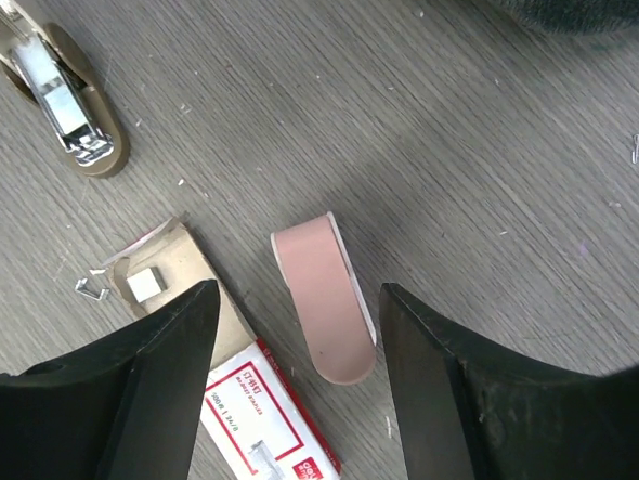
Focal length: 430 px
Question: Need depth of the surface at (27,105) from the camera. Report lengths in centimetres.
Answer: 19.7 cm.

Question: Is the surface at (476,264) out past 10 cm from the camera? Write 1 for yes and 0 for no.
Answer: 1

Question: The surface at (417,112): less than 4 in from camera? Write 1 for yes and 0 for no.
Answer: 0

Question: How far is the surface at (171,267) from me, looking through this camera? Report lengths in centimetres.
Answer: 19.0 cm.

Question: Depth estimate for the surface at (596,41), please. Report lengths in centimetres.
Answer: 18.5 cm.

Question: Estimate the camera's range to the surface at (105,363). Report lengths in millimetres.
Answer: 76 mm.

